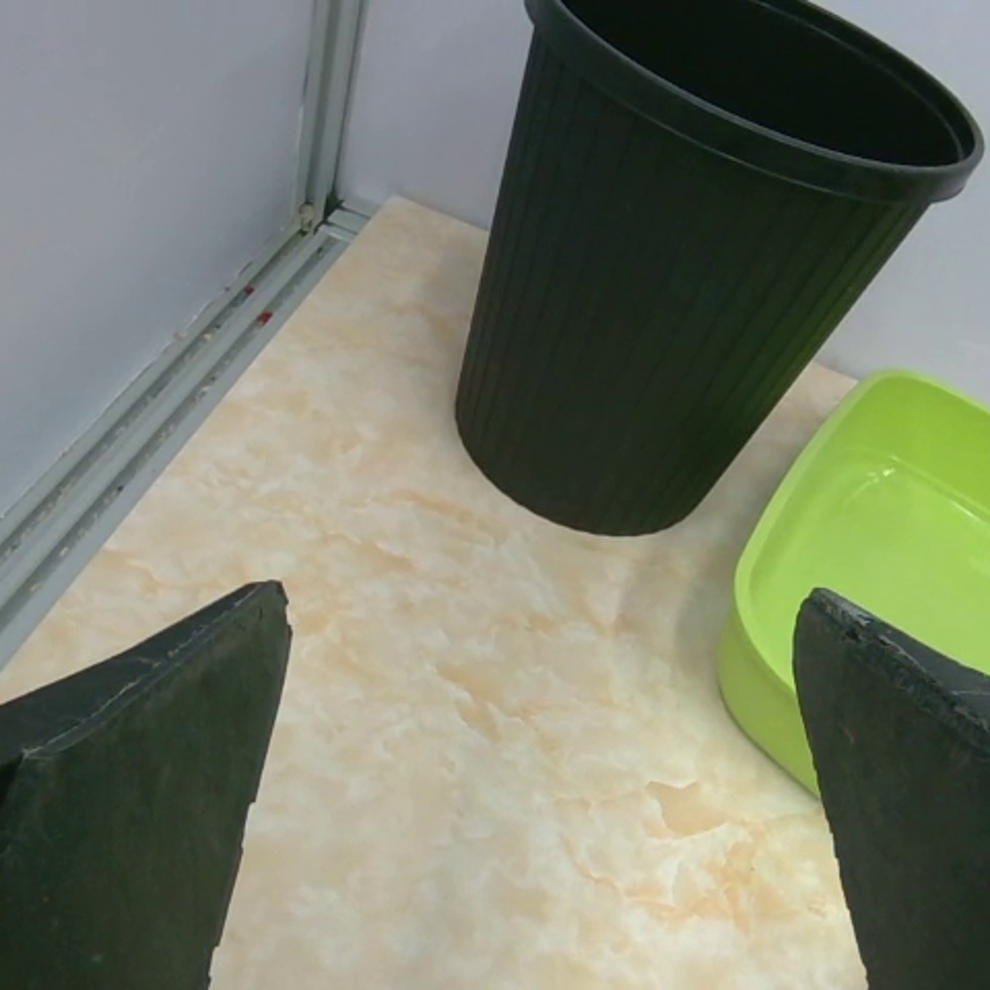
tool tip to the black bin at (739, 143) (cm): 27.3
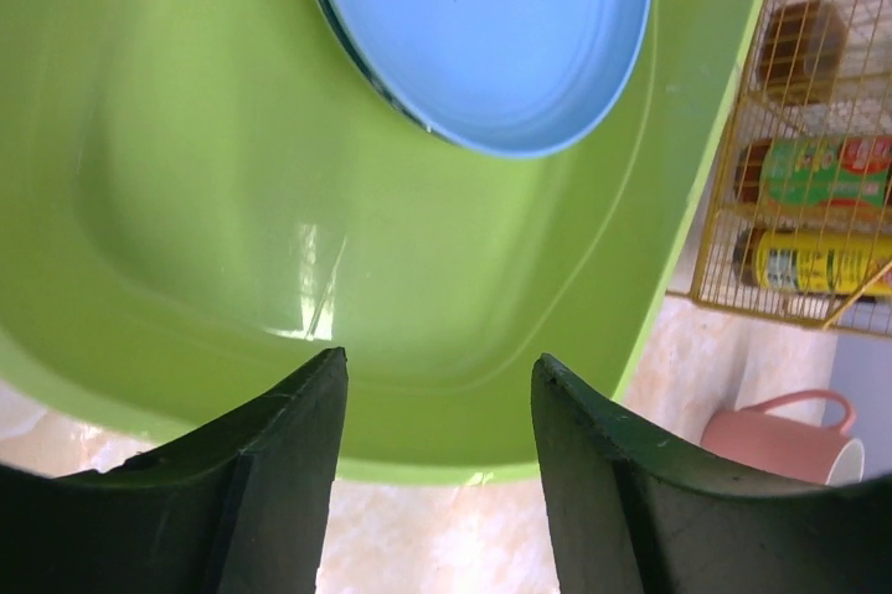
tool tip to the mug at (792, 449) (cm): 41.9
